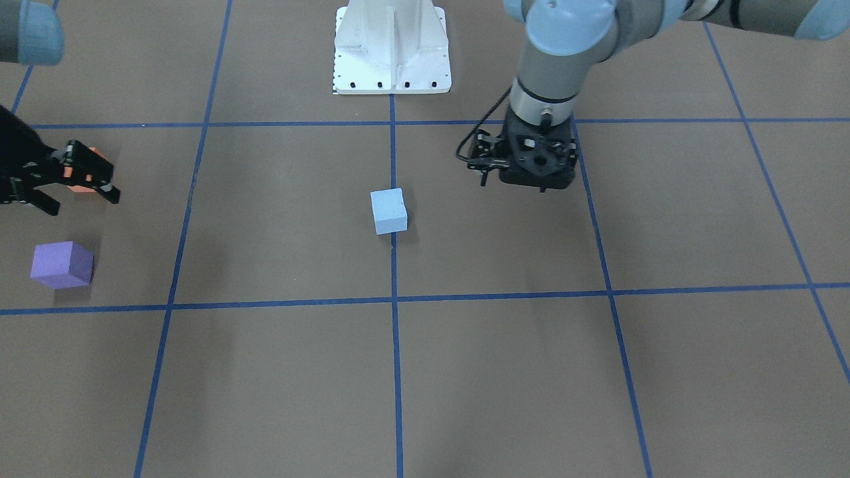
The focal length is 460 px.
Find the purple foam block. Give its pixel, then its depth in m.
(65, 264), 0.772 m
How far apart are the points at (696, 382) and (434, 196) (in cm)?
57.6
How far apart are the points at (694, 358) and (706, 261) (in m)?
0.197
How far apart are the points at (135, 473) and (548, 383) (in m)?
0.665
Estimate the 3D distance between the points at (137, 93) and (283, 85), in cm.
31.0
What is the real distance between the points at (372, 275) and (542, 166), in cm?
42.6
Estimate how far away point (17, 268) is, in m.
0.813
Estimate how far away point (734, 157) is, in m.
1.009
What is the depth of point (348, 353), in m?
0.789
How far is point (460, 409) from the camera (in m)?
0.758
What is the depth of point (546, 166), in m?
0.527
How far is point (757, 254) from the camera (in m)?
0.910
